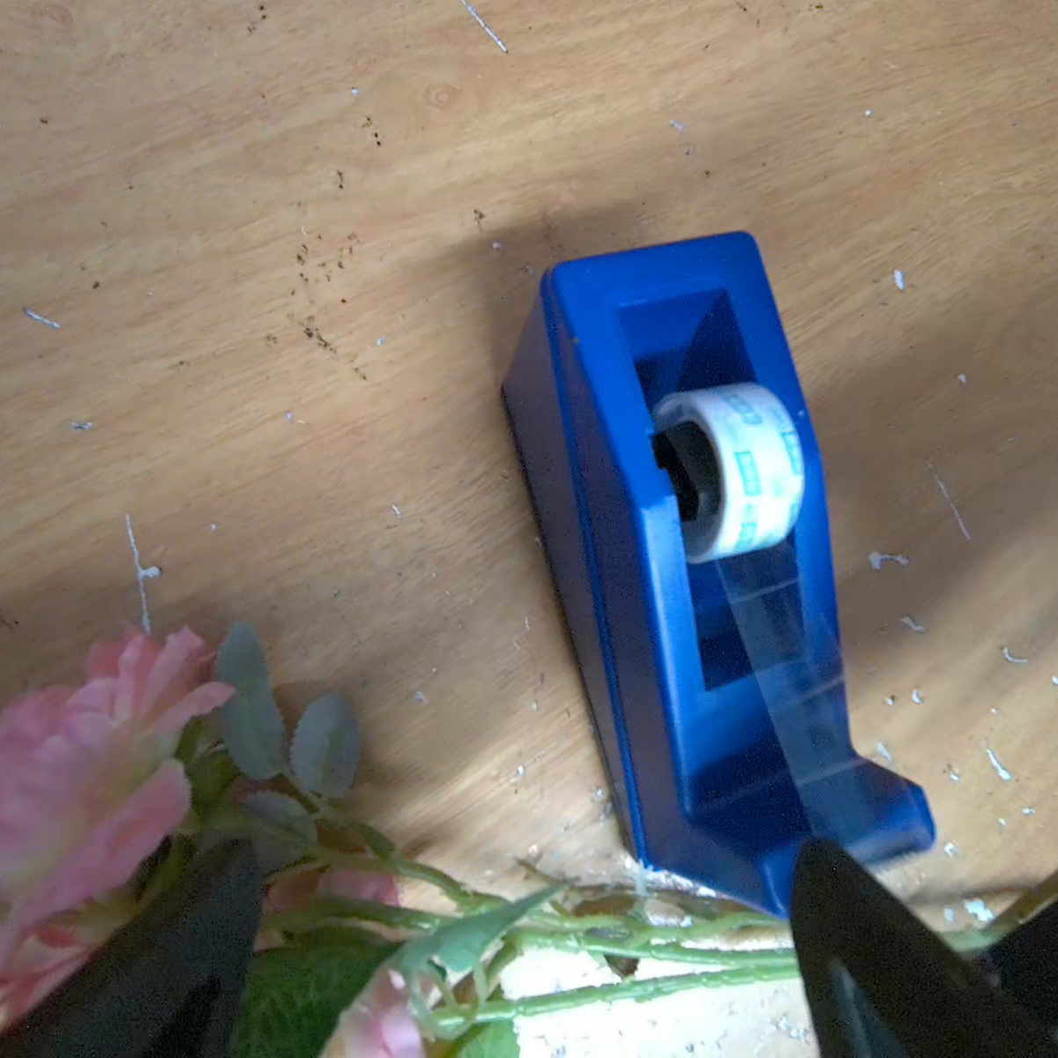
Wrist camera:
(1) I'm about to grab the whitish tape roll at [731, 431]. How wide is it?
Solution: 2.4 centimeters
